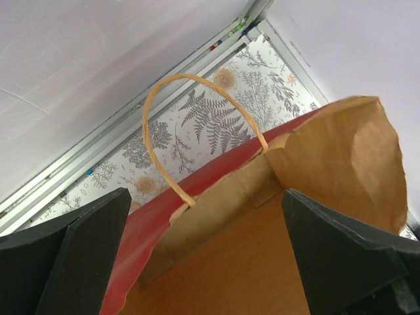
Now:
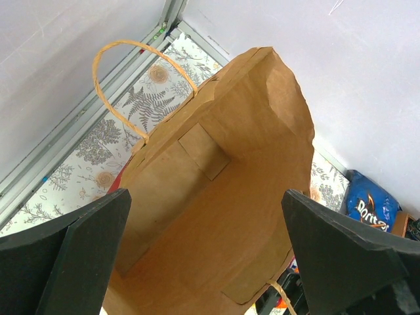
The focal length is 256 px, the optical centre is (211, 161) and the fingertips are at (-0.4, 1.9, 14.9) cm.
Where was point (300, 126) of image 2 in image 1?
[386, 200]
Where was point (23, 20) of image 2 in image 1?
[83, 32]
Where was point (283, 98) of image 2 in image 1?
[372, 158]
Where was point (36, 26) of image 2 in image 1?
[97, 36]
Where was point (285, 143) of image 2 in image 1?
[357, 207]
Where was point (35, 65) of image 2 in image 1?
[92, 72]
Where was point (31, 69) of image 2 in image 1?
[87, 76]
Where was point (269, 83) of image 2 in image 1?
[359, 136]
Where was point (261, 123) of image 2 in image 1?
[333, 172]
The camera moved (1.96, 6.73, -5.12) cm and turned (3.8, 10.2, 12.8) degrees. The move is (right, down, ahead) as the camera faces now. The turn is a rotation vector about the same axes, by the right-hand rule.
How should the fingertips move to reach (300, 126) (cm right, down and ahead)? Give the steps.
In image 1: (386, 200)
Lens distortion: small
Corrected for the turn = (386, 200) rotated by (-3.8, -10.2, -12.8) degrees = (333, 181)
Shift in y = 181 − 126 = 55 px
Pixels from centre = 181 − 161 = 20 px
Depth = (focal length × move down − pixels from centre × move ahead) / shift = (256 × 6.73 − 20 × (-5.12)) / 55 = (1722.88 − (-102.4)) / 55 = 1825.28 / 55 = 33.2 cm
Right of the camera = (x − centre x) × depth / focal length = (300 − 211) × 33.2 / 256 = 11.5 cm
Down from the camera = (y − centre y) × depth / focal length = (126 − 161) × 33.2 / 256 = -4.5 cm
From the fingertips = (right, down, depth) − fingertips = (11.5, -4.5, 33.2) − (-0.4, 1.9, 14.9) = (11.9, -6.4, 18.3) cm
Would closing now pinch that exact spot? no
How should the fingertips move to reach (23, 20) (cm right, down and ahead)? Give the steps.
In image 1: (83, 32)
Lens distortion: small
Corrected for the turn = (83, 32) rotated by (-3.8, -10.2, -12.8) degrees = (-2, 77)
Shift in y = 77 − 20 = 57 px
Pixels from centre = 77 − 161 = -84 px
Depth = (focal length × move down − pixels from centre × move ahead) / shift = (256 × 6.73 − (-84) × (-5.12)) / 57 = (1722.88 − 430.08) / 57 = 1292.8 / 57 = 22.7 cm
Right of the camera ≈ -17.0 cm
Down from the camera ≈ -12.8 cm
From the fingertips = (right, down, depth) − fingertips = (-17.0, -12.8, 22.7) − (-0.4, 1.9, 14.9) = (-16.6, -14.7, 7.8) cm
Would closing now pinch that exact spot? no
